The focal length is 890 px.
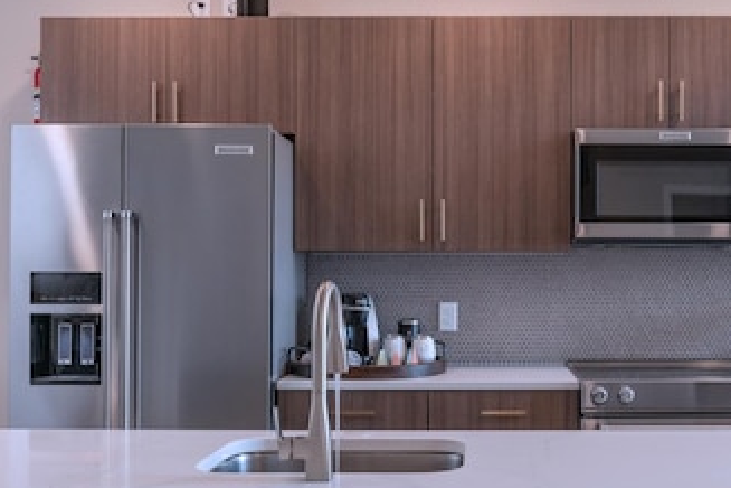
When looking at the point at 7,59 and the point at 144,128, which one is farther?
the point at 7,59

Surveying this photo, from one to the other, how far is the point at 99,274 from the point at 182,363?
41 centimetres

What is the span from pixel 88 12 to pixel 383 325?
5.96 feet

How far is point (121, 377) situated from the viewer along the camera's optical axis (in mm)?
3113

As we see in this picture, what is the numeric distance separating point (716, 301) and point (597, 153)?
0.90 metres

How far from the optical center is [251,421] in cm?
314

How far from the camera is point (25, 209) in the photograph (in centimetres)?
323

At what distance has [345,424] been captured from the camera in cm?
326

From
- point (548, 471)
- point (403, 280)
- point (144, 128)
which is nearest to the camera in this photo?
point (548, 471)

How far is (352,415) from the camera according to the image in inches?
127

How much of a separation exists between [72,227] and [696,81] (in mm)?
2336

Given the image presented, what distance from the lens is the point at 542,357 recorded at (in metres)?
3.70

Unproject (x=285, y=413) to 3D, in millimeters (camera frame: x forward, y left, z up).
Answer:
(3267, 279, -605)

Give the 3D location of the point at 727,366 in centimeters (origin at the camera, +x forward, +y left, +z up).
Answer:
(346, -148, -50)

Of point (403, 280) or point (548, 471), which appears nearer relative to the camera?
point (548, 471)

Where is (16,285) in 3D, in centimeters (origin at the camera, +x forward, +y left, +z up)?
(321, 116, -14)

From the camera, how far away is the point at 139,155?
3.17 meters

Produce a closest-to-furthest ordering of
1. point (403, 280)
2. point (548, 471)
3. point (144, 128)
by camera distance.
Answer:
point (548, 471)
point (144, 128)
point (403, 280)

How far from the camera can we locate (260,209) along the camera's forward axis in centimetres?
313

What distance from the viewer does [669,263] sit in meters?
3.62

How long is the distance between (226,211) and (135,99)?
724 mm

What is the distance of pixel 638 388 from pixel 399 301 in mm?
1134

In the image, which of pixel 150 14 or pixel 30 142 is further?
pixel 150 14
